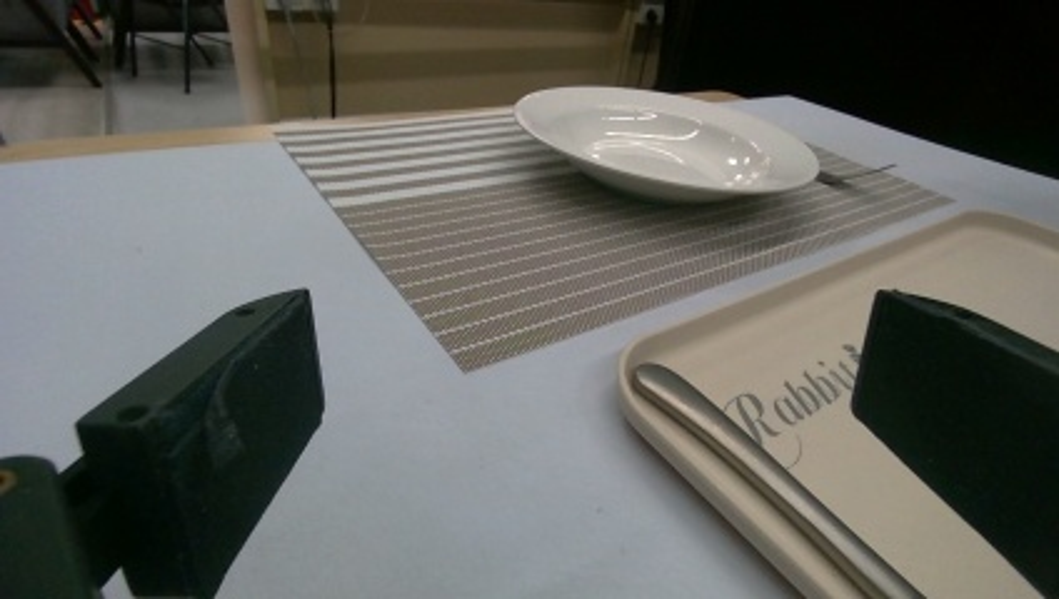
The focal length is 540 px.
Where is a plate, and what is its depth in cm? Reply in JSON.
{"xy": [668, 138], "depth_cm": 44.7}
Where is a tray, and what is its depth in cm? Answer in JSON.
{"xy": [797, 363], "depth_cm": 23.2}
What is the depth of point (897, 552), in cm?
16.3
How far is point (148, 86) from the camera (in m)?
2.582
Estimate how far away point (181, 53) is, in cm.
309.4
